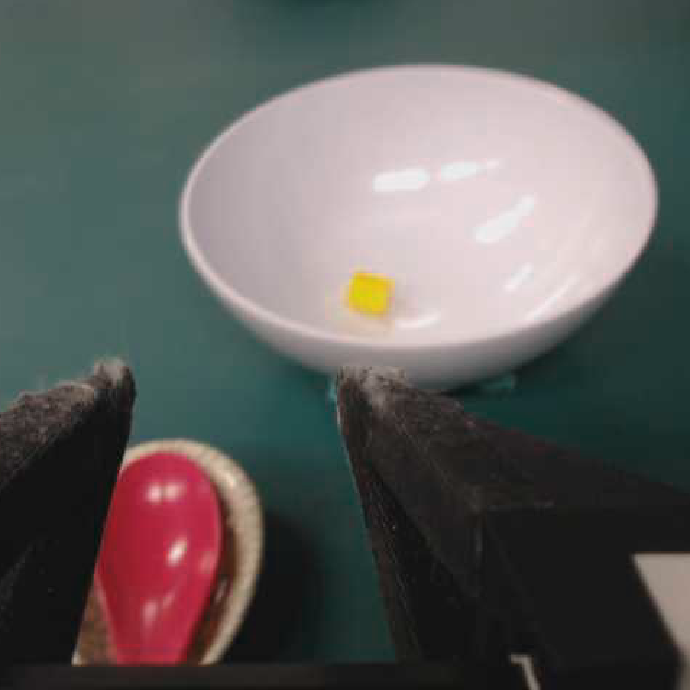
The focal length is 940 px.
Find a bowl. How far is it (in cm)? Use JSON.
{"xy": [430, 345], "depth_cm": 26.0}
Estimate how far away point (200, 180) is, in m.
0.335
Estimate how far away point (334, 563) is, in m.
0.293
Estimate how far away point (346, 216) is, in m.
0.377
